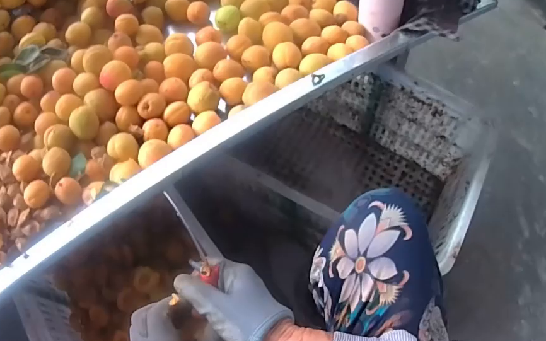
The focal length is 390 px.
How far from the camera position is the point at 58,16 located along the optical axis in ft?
1.95

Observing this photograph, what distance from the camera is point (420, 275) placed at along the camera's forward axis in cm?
36.7

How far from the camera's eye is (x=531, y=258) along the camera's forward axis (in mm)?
823

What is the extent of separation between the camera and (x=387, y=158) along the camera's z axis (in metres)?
0.93

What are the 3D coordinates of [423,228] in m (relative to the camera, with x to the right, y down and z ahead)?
(0.158, 0.054, 0.380)

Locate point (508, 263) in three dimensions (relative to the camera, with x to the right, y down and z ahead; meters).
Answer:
(0.603, 0.197, 0.829)

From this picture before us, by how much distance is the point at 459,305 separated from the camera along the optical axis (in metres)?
0.80

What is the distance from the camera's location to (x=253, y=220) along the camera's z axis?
2.631 feet

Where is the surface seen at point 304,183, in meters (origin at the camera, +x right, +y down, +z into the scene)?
(0.075, 0.028, 0.907)

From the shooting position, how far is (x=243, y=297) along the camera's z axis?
32.2cm

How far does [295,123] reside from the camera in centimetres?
96.1

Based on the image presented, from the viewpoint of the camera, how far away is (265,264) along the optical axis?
2.622 ft
